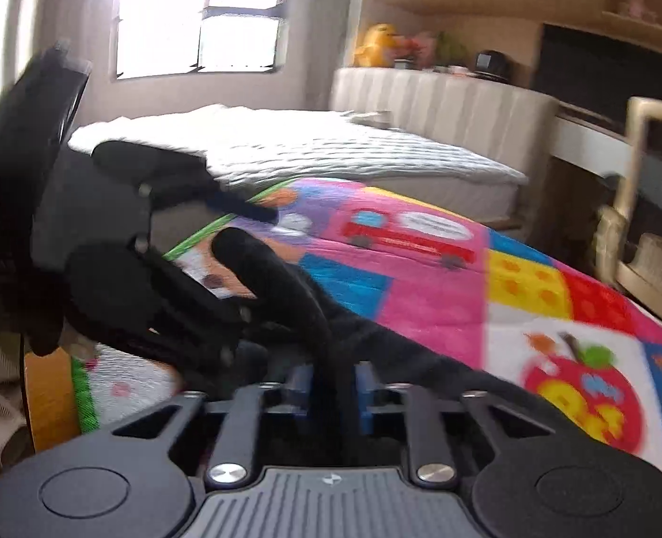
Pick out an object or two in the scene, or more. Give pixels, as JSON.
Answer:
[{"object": "black garment", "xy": [290, 286]}, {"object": "white quilt", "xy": [328, 149]}]

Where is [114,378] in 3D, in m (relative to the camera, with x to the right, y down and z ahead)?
(-0.137, 0.068, 0.188)

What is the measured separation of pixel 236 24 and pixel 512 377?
113.84 inches

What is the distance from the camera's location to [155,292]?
146mm

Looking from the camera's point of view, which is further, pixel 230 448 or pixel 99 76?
pixel 99 76

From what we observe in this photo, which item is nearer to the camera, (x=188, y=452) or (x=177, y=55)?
(x=188, y=452)

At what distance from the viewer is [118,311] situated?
129 mm

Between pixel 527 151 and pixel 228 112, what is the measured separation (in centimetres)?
140.4

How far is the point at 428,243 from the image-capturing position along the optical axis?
39.4 cm

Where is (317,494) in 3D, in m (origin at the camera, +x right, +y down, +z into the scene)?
(-0.002, 0.037, 0.050)

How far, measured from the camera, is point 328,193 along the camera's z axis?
0.488m

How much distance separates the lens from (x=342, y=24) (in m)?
2.402

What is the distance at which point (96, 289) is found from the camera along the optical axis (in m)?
0.128

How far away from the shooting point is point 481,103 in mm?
1229

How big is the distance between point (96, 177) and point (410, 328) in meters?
0.251

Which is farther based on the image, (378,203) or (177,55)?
(177,55)

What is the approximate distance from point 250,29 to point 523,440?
9.752 ft

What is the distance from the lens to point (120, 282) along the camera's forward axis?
13.7 centimetres
